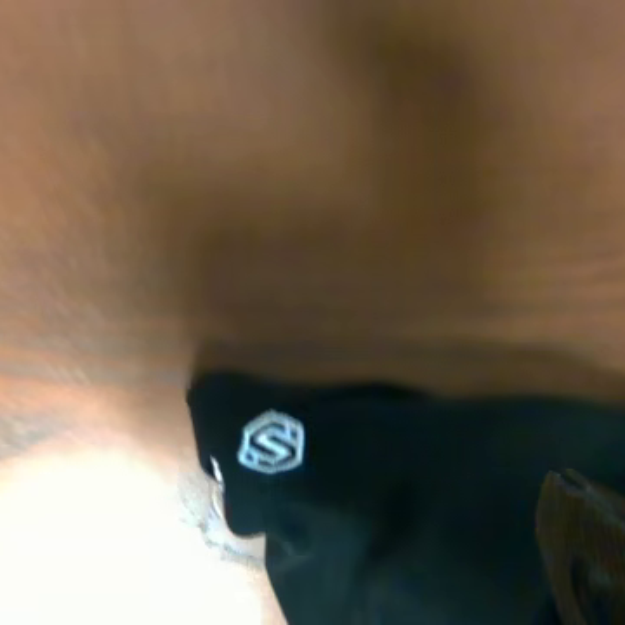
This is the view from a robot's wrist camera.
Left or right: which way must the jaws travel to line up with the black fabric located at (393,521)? Confirmed: right.
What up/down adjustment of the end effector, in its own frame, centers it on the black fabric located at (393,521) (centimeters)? You'd move 6.0 cm down.
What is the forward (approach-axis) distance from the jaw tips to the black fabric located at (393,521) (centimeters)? Estimated 5.9 cm.
